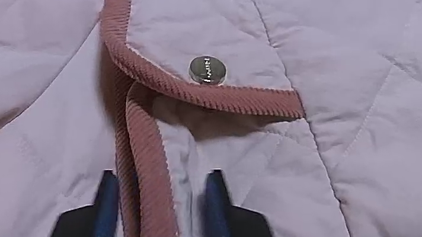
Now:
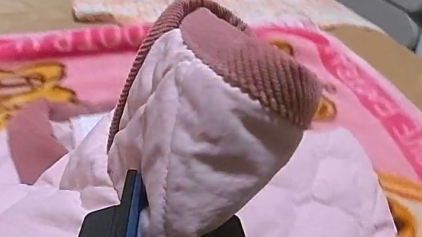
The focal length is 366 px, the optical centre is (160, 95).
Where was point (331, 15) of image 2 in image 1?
out of view
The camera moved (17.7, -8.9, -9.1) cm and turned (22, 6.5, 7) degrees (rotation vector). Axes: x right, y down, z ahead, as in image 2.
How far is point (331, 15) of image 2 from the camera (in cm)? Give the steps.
Match in image 1: out of view, so can't triangulate
Depth: about 88.3 cm
